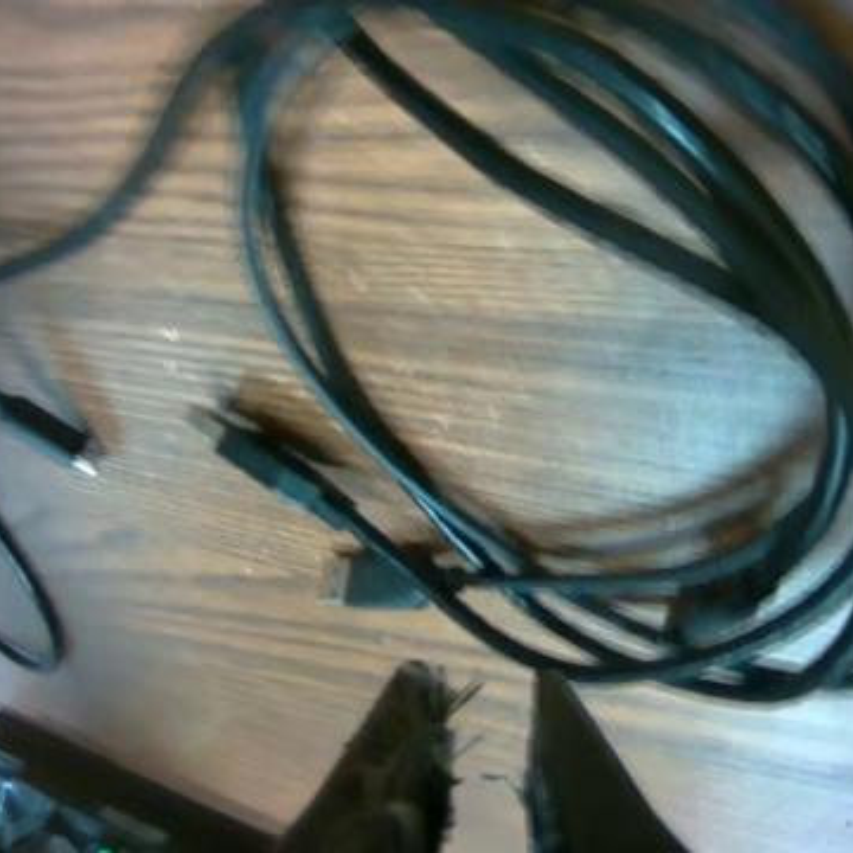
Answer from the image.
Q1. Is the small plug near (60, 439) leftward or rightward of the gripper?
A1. My answer: left.

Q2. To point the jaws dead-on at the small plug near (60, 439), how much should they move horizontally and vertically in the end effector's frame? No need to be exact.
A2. It's 0.13 m to the left and 0.03 m down in the gripper's frame.

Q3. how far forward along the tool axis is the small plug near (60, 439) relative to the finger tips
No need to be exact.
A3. 0.13 m.

